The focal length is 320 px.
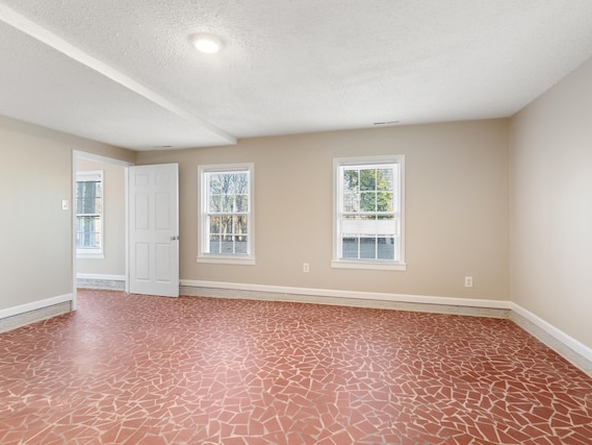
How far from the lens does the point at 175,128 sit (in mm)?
4208

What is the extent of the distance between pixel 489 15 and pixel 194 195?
4591 millimetres

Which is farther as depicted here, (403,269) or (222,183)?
(222,183)

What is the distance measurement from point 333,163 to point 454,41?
252 cm

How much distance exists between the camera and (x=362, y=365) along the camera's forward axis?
2796 millimetres

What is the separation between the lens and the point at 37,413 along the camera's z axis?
2.11 meters

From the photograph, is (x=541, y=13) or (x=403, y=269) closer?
(x=541, y=13)

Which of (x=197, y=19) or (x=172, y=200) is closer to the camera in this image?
(x=197, y=19)

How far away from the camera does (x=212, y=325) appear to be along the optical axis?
12.6 feet

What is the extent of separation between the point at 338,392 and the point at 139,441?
1.33m

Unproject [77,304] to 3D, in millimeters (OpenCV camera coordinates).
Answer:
(-3283, 1236, 4775)

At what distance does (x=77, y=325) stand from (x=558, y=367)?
5.05 meters

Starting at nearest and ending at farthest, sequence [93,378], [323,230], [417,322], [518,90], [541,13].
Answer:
[541,13] < [93,378] < [518,90] < [417,322] < [323,230]

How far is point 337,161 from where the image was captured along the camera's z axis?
186 inches

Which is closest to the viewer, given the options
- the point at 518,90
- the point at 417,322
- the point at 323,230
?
the point at 518,90

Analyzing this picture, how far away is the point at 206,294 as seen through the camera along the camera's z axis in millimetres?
5341

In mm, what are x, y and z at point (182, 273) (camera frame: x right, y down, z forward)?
(-1955, 880, 5481)

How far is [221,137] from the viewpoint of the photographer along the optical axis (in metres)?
4.73

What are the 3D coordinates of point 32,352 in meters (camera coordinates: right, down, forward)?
(-2.54, 1.25, 3.06)

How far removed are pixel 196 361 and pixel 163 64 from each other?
8.52 ft

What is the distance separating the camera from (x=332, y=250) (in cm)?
476

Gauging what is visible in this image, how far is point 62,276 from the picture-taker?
437cm

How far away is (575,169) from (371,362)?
2479 millimetres
